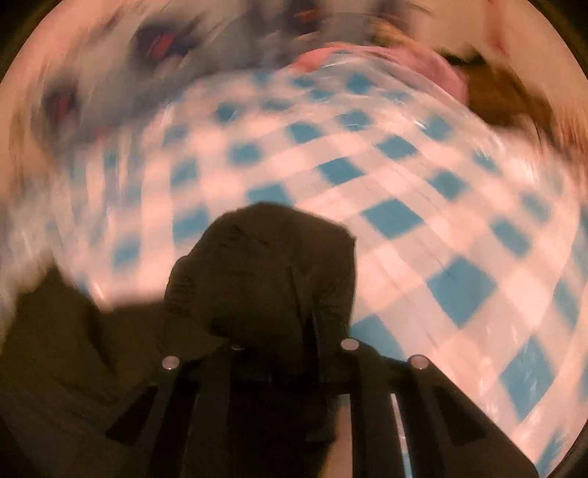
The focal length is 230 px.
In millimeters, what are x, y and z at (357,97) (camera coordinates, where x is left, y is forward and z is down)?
(-135, 400, -318)

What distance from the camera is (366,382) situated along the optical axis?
0.198 feet

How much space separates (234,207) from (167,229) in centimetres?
10.0

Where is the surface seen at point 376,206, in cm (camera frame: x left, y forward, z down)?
(-9.4, 24.6, -4.5)

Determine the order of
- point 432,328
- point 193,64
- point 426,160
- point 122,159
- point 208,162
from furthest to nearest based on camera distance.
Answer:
point 193,64 > point 122,159 > point 208,162 > point 426,160 > point 432,328

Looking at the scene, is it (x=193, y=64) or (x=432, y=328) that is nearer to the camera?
(x=432, y=328)

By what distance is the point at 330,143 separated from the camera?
346mm

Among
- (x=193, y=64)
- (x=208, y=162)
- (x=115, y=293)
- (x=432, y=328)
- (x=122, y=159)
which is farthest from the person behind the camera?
(x=193, y=64)

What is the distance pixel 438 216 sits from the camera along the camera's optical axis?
0.214 meters

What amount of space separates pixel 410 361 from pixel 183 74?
90.5 cm

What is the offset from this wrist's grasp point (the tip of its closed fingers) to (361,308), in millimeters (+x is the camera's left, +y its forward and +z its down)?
(-53, 45, 14)

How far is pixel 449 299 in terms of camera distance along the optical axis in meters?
0.157

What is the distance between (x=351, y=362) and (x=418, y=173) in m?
0.277

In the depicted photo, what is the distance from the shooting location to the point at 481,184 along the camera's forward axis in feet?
0.717

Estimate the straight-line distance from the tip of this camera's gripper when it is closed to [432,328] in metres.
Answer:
0.114

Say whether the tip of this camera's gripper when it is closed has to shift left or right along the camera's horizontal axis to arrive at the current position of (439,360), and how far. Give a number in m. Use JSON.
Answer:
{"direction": "right", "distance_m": 0.108}

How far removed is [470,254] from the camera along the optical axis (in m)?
0.174

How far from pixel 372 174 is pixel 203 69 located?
72.9cm

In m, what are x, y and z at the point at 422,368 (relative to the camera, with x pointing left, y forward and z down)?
(-0.047, 0.064, 0.045)

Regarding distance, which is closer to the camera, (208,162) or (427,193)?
(427,193)

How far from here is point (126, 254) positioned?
24.6 centimetres

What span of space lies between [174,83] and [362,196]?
2.522 ft

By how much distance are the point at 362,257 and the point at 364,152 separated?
198 millimetres

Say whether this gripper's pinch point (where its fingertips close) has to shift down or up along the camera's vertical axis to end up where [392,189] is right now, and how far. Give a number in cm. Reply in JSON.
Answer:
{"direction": "up", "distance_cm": 10.6}

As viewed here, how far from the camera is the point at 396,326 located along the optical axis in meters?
0.158

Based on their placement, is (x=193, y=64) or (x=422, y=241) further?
(x=193, y=64)

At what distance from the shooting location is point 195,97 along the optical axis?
1.296 feet
